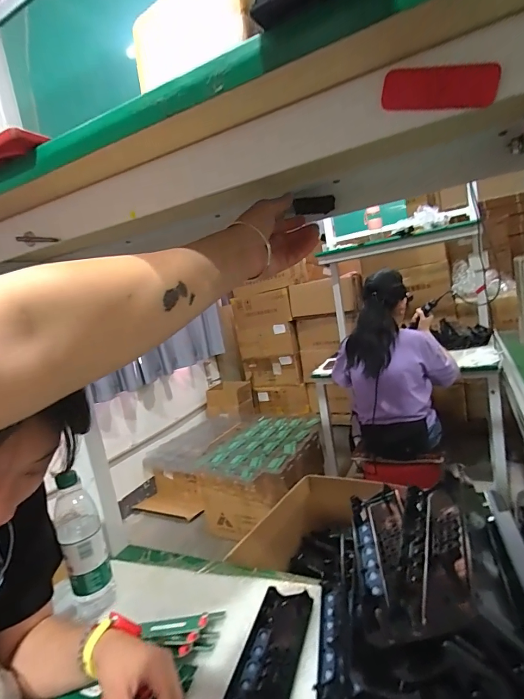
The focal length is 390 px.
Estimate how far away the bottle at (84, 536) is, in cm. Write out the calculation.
Edges: (64, 471), (100, 616)
Actual size: about 24.1 cm
Apparent size = sqrt((100 - 64)^2 + (616 - 471)^2) = 149 px
Depth = focal length * actual size / apparent size = 390 * 24.1 / 149 = 63.1 cm
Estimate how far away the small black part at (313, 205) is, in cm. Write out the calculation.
Edges: (292, 208), (335, 204)
Actual size: about 5.3 cm
Apparent size = sqrt((335 - 292)^2 + (208 - 204)^2) = 43 px
Depth = focal length * actual size / apparent size = 390 * 5.3 / 43 = 48.1 cm
